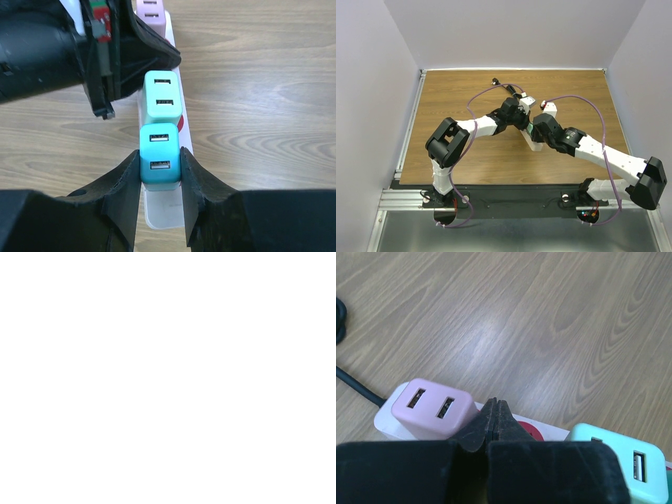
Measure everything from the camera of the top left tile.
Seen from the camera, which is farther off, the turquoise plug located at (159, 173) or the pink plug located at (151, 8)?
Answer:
pink plug
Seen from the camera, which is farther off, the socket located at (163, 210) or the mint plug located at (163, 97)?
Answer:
socket
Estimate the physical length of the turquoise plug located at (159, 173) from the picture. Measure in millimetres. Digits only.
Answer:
35
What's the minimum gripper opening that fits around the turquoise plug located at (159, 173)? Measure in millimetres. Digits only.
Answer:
24
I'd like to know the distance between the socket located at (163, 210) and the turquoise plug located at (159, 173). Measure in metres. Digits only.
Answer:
0.054
